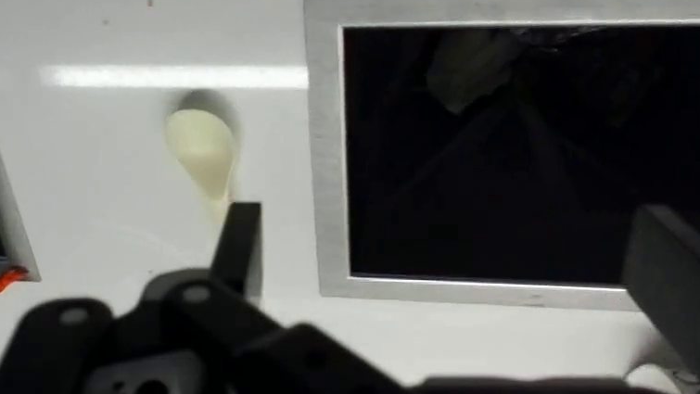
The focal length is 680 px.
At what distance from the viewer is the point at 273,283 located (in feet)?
1.365

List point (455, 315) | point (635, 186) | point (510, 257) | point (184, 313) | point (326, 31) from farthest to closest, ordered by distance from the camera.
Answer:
point (455, 315)
point (510, 257)
point (635, 186)
point (326, 31)
point (184, 313)

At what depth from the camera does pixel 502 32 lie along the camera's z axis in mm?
320

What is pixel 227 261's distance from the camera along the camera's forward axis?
0.423ft

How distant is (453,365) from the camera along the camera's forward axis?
0.444 meters

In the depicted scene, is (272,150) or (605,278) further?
(605,278)

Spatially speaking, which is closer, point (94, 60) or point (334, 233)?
point (94, 60)

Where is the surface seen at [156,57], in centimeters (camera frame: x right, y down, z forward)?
(-9.9, -7.2, 33.9)

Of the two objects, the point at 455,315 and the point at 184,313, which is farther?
the point at 455,315

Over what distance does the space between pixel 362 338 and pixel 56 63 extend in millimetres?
245

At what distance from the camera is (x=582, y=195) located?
1.207 feet

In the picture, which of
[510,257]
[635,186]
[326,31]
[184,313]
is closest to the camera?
[184,313]

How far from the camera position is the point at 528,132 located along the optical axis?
1.148 ft

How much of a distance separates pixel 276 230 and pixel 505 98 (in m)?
0.148

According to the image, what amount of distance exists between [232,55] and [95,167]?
11.2 cm

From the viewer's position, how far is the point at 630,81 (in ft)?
1.080

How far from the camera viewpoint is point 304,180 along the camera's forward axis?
14.68 inches

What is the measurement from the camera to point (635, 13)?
0.308m

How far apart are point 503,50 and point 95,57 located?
20.5 cm

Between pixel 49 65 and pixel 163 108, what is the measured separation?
6.3 centimetres

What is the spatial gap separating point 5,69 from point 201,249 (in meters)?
0.148

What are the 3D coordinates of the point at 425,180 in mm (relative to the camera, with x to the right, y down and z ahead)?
(40, -9, 371)

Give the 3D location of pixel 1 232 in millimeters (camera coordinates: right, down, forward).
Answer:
(-216, 22, 412)
